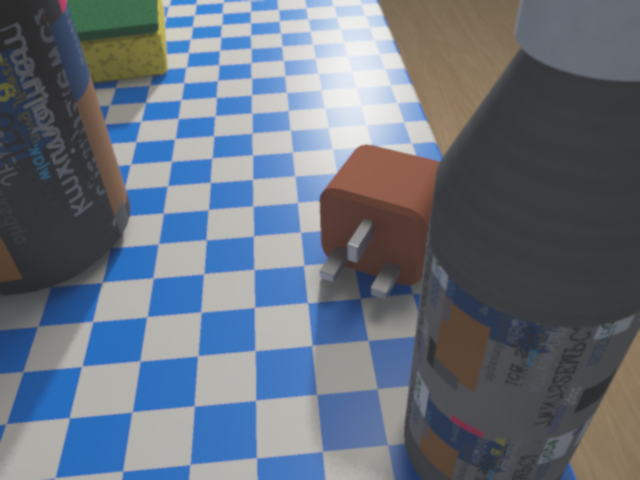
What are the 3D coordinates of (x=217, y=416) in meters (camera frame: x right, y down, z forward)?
(-0.035, 0.061, 0.206)

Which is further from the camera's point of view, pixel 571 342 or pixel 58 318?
pixel 58 318

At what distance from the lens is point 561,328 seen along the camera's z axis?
0.389 feet

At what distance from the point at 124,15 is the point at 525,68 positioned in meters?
0.333

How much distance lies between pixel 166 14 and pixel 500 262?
1.377ft

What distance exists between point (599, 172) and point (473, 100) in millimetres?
2072

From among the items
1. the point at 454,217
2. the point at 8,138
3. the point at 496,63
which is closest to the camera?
the point at 454,217

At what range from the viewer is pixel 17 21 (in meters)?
0.189

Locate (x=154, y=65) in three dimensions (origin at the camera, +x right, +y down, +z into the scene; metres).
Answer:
(-0.105, -0.111, 0.383)

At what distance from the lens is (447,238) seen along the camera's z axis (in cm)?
12.5

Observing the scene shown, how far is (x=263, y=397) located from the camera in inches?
8.31

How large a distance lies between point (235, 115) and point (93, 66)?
0.334ft

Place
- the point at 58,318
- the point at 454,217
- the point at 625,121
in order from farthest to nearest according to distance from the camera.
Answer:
1. the point at 58,318
2. the point at 454,217
3. the point at 625,121

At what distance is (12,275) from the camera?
0.774 ft

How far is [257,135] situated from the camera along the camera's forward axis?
334mm

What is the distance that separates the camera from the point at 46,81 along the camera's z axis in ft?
0.674

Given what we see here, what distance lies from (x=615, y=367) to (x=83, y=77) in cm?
20.2

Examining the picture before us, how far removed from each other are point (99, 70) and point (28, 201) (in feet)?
0.610

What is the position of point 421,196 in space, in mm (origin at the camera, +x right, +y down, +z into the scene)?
(38, -16, 226)

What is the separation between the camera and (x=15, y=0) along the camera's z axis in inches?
7.34

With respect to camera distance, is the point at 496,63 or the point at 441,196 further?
the point at 496,63

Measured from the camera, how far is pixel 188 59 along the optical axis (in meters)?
0.405
